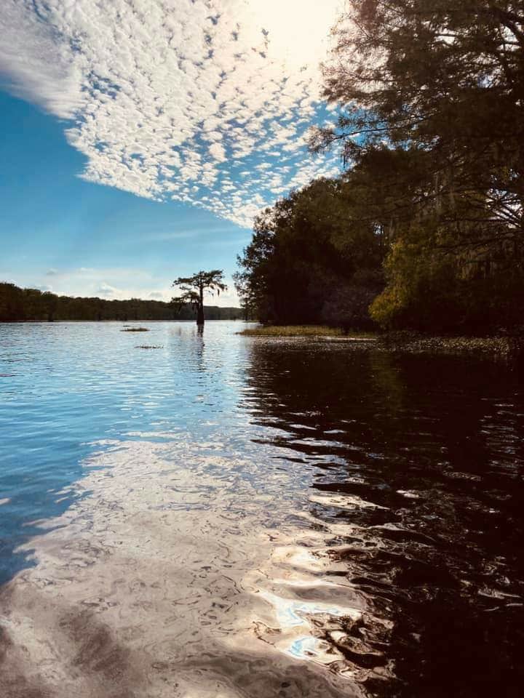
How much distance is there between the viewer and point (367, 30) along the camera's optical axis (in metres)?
11.2

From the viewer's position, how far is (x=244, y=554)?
3982mm

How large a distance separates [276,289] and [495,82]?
57066 mm

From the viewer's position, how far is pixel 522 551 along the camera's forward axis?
3.89 meters

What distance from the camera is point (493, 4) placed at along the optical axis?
9500 mm

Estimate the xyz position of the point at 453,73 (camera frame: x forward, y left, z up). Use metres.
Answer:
(10.35, -4.50, 6.50)

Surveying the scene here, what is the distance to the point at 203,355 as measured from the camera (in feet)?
87.2

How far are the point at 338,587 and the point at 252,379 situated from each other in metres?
12.4

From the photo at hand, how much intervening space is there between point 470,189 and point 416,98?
8.90 feet

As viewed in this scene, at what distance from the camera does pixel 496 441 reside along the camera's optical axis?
7531 millimetres

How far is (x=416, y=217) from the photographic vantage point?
13273 millimetres

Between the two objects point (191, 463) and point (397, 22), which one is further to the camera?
point (397, 22)

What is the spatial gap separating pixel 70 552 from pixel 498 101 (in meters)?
11.7

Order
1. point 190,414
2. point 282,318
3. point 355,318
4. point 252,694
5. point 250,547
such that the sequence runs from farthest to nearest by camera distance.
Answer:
point 282,318 → point 355,318 → point 190,414 → point 250,547 → point 252,694

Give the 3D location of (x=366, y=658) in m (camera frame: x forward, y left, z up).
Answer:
(2.67, -0.63, -1.88)

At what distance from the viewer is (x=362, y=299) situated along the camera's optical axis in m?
45.6

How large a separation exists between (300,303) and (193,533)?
2507 inches

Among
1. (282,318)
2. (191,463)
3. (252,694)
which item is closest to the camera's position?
(252,694)

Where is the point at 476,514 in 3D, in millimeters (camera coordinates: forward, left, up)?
(4680, -2285, -1765)

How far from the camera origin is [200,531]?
4.43 meters

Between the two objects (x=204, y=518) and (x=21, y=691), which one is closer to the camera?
(x=21, y=691)

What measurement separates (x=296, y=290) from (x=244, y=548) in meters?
63.4

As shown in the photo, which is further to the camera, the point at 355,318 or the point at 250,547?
the point at 355,318
